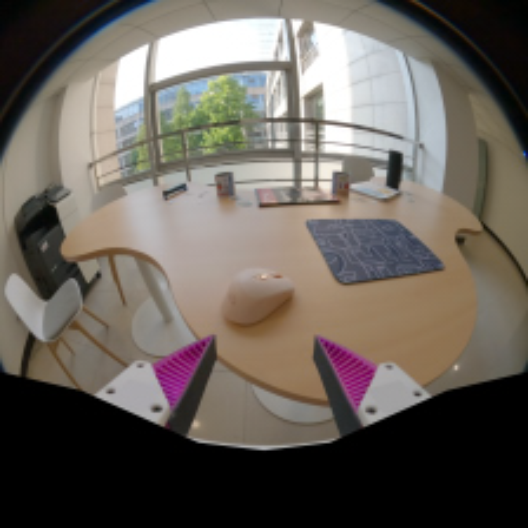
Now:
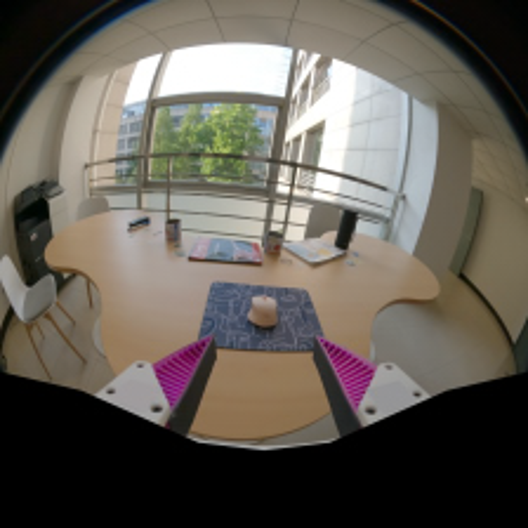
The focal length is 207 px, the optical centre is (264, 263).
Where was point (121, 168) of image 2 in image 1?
[128, 158]
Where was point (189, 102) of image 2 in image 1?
[188, 80]
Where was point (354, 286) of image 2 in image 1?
[427, 217]
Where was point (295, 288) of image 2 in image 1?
[386, 219]
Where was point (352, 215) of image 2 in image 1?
[397, 156]
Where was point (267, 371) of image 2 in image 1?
[419, 294]
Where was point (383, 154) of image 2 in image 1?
[392, 107]
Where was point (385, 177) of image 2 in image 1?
[399, 129]
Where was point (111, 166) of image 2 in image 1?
[117, 158]
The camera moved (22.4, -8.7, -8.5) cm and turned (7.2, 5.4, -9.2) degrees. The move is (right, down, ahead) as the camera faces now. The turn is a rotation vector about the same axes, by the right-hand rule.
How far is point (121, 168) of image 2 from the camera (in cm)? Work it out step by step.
In image 1: (128, 158)
Lens distortion: too large to triangulate
Estimated depth ≈ 186.8 cm
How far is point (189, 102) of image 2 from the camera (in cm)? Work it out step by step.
In image 1: (188, 80)
Lens distortion: too large to triangulate
Estimated depth ≈ 160.8 cm
